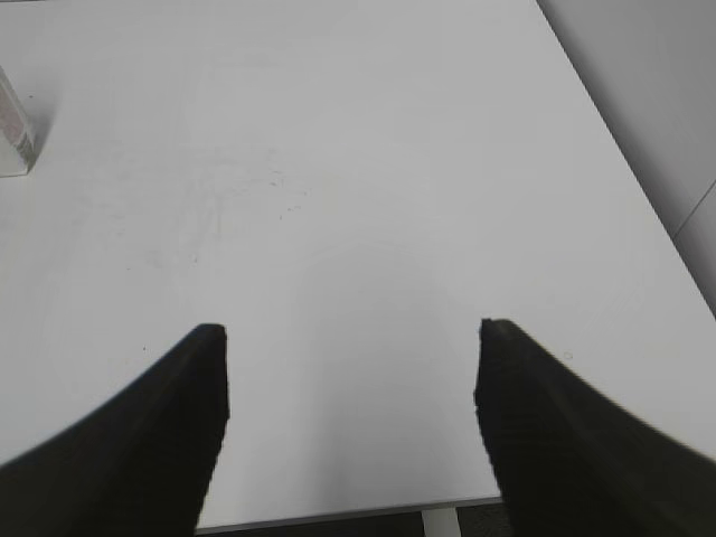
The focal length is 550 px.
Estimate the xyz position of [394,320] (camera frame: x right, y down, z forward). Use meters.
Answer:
(0.024, 0.052, 0.396)

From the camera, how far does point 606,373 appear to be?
1.223 ft

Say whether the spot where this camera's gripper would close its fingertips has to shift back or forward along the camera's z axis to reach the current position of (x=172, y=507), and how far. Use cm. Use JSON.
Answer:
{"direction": "back", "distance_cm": 3.2}

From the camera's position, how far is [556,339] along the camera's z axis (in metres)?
0.388

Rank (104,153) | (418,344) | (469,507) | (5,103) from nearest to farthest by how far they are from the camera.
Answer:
(469,507)
(418,344)
(5,103)
(104,153)

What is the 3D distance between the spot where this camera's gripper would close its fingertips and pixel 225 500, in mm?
248

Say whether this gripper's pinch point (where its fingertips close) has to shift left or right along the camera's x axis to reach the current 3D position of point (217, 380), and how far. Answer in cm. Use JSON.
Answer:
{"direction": "left", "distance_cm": 2.8}

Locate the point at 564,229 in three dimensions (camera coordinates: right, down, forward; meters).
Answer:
(0.166, -0.015, 0.448)

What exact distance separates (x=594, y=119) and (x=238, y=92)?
349mm

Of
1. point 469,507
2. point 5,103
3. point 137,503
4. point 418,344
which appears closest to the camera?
point 137,503

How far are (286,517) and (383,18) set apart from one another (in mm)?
530

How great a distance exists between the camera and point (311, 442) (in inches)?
13.53

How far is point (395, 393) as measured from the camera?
0.363 m

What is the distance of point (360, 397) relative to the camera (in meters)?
0.361

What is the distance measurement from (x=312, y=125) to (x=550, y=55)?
27.5cm

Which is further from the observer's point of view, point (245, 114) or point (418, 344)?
point (245, 114)

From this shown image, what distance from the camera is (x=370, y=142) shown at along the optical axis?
510 millimetres

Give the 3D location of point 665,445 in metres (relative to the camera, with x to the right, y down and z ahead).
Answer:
(0.040, 0.026, 0.074)

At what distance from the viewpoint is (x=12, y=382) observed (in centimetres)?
36.6

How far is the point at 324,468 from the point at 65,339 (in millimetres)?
203

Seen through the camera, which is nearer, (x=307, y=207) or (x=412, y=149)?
(x=307, y=207)

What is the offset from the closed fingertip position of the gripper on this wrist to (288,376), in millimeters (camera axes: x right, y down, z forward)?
(-48, 61, 249)

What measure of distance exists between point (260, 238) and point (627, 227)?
29.8 centimetres

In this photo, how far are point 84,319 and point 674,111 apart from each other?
1.683 ft

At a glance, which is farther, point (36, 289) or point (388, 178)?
point (388, 178)

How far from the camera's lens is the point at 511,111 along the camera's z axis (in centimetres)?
53.7

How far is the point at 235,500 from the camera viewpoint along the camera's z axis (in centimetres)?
32.3
